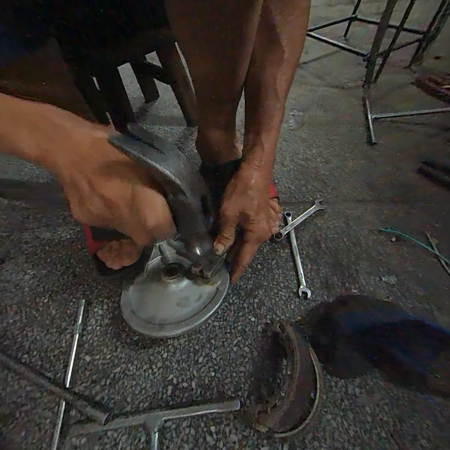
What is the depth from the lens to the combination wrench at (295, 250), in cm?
30.8
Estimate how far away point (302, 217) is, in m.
0.33
